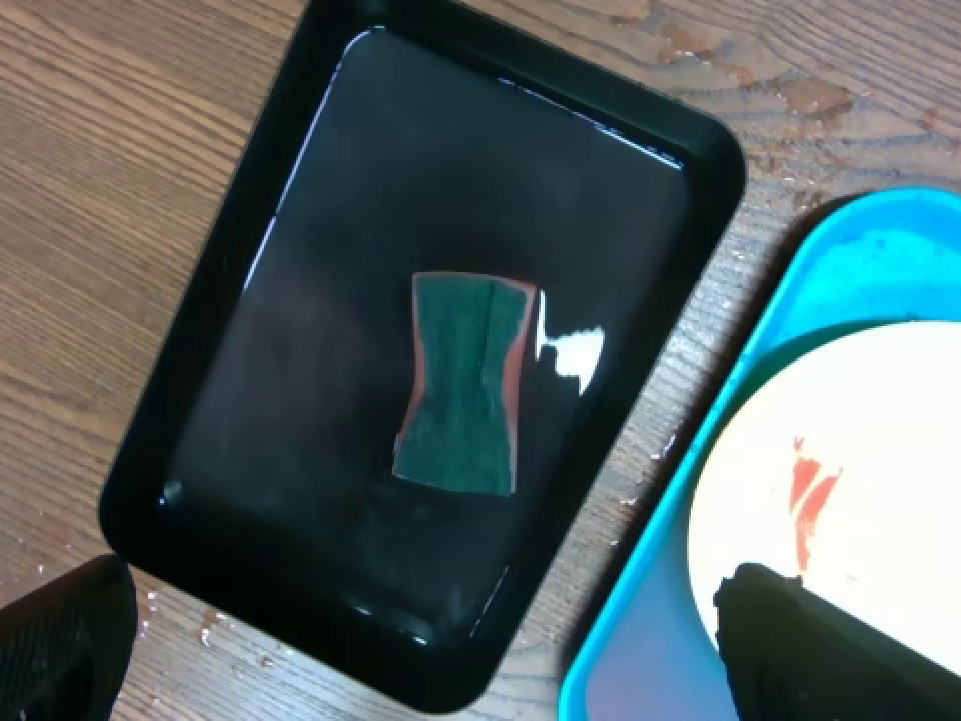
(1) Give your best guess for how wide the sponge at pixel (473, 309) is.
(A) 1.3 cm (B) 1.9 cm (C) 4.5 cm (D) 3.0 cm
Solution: (C)
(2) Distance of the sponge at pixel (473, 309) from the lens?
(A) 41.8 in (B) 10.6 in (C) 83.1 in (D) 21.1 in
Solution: (B)
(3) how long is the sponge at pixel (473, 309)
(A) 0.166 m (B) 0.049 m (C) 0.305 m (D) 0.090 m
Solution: (D)
